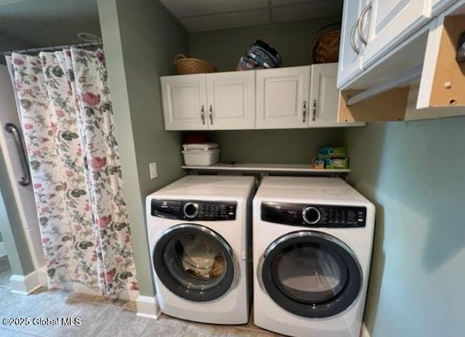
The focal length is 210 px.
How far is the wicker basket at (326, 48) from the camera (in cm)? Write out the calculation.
Edge pixels: (327, 31), (326, 63)
Physical size ≈ 22.4 cm
Size in pixels = sqrt((327 - 326)^2 + (63 - 31)^2) = 32 px
Depth = focal length * physical size / size in pixels = 210 * 22.4 / 32 = 147.0 cm
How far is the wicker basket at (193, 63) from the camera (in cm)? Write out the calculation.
Edge pixels: (175, 67), (215, 67)
Physical size ≈ 33.1 cm
Size in pixels = 215 - 175 = 40 px
Depth = focal length * physical size / size in pixels = 210 * 33.1 / 40 = 173.8 cm
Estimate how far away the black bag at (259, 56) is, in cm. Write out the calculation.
Edge pixels: (238, 60), (281, 60)
Physical size ≈ 32.7 cm
Size in pixels = 281 - 238 = 43 px
Depth = focal length * physical size / size in pixels = 210 * 32.7 / 43 = 159.7 cm
